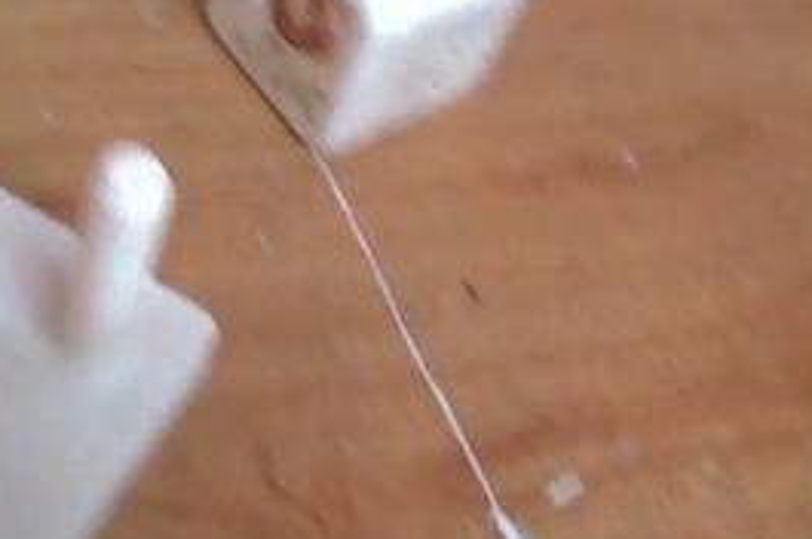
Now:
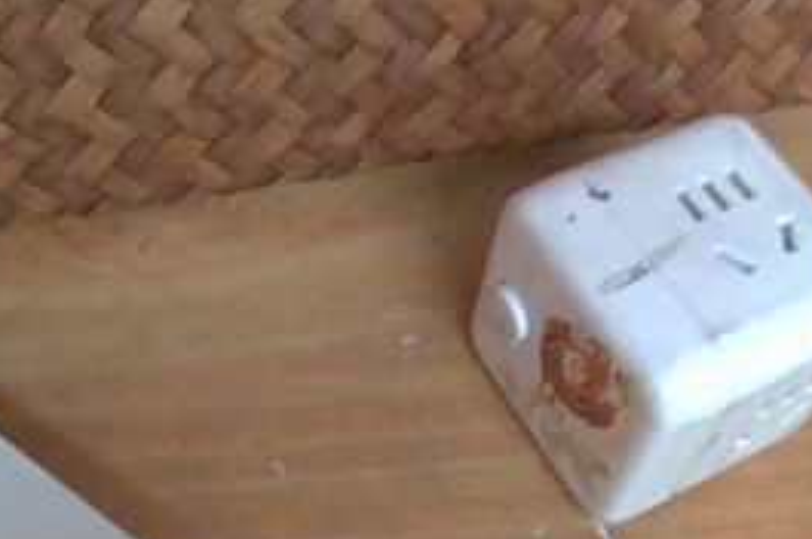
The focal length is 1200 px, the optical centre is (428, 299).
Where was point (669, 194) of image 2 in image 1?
out of view
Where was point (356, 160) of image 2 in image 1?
out of view
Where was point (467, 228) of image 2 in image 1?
out of view
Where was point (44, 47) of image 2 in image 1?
out of view
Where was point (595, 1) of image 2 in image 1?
out of view
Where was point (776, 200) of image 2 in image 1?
out of view
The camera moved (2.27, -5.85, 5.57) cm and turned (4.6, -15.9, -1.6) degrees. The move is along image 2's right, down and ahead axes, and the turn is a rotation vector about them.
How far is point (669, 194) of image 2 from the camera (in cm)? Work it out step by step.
Same point in image 1: out of view, so can't triangulate
Depth by eye ~ 23.1 cm
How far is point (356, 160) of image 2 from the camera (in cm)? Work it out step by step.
Same point in image 1: out of view, so can't triangulate
Depth by eye ~ 28.0 cm
